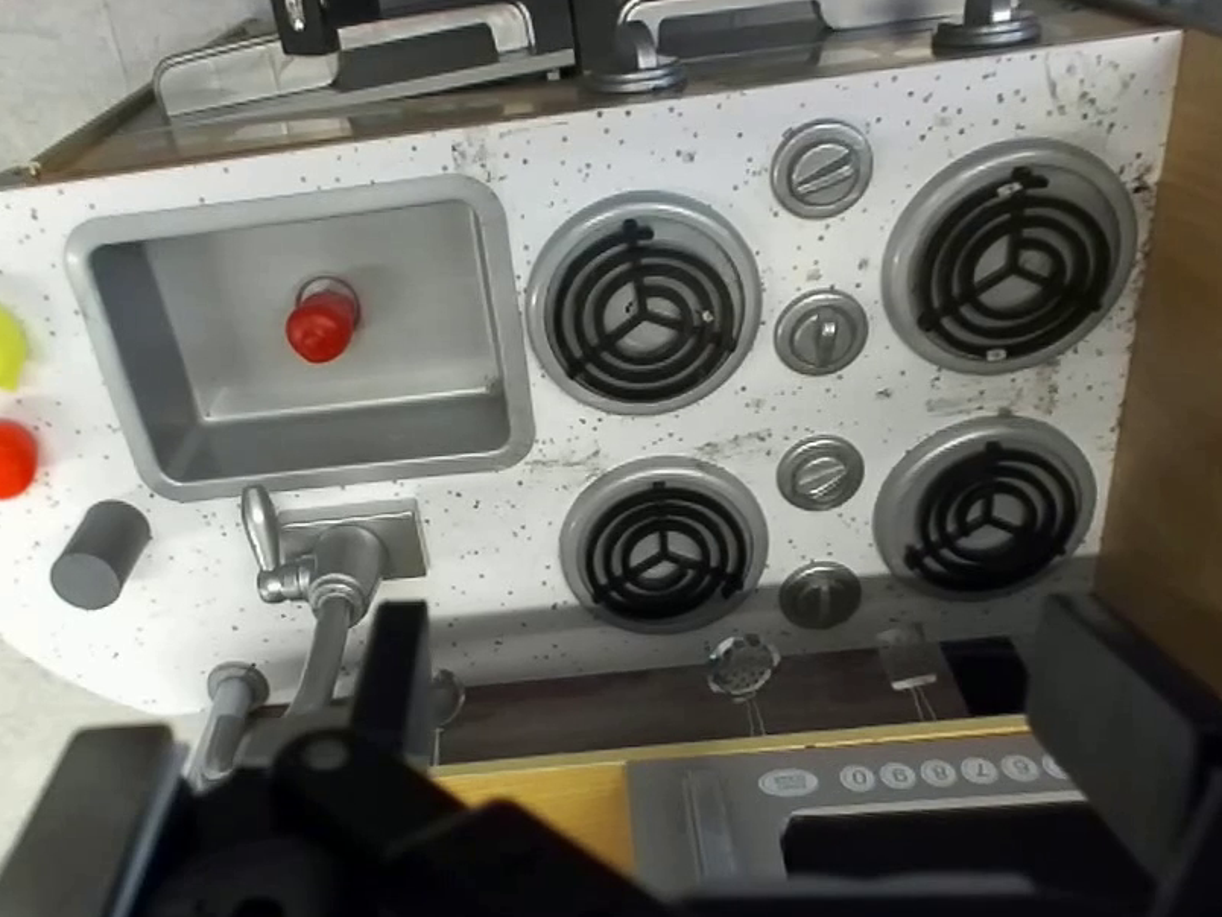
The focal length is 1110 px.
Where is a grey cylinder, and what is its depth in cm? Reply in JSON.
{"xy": [113, 536], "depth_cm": 67.7}
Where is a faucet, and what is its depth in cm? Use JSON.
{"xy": [329, 577], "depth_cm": 65.4}
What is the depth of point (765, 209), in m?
0.601
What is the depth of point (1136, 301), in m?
0.630
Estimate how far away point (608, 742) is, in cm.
72.5
